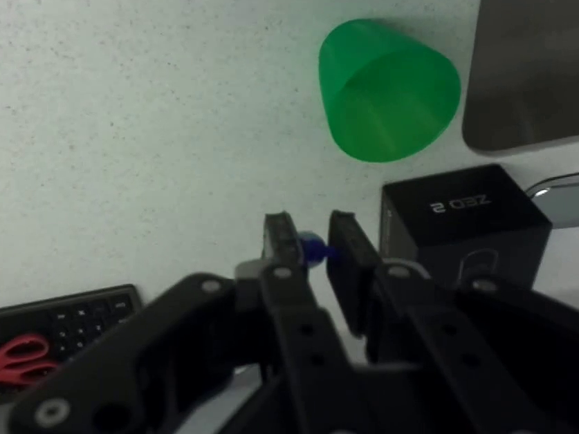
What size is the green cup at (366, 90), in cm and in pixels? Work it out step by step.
True size ≈ 8.7 cm
Edges: (319, 69), (447, 127)
Size in the image = sqrt((447 - 319)^2 + (127 - 69)^2) = 141 px
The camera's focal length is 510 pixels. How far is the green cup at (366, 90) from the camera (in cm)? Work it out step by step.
Depth = focal length * true size / size in the image = 510 * 8.7 / 141 = 31.5 cm
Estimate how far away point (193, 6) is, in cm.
33.3
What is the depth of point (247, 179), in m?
0.428
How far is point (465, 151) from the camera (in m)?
0.423
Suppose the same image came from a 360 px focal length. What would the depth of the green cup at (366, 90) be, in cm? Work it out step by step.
Depth = focal length * true size / size in the image = 360 * 8.7 / 141 = 22.2 cm
